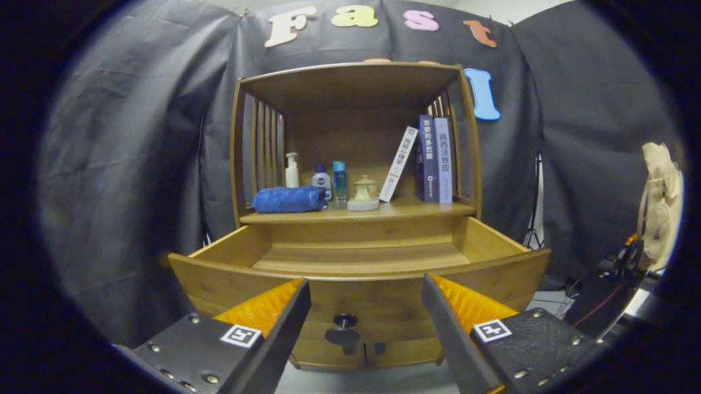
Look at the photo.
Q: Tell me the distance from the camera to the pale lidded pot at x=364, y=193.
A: About 52 cm.
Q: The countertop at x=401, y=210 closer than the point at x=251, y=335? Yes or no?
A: No.
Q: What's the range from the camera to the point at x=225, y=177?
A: About 78 cm.
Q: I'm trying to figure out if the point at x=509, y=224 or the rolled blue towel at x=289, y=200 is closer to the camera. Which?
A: The rolled blue towel at x=289, y=200.
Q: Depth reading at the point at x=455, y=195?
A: About 53 cm.
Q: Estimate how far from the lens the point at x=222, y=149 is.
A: About 77 cm.
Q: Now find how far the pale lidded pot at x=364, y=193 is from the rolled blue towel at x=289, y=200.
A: About 18 cm.
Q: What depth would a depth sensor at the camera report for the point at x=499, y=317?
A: About 7 cm.
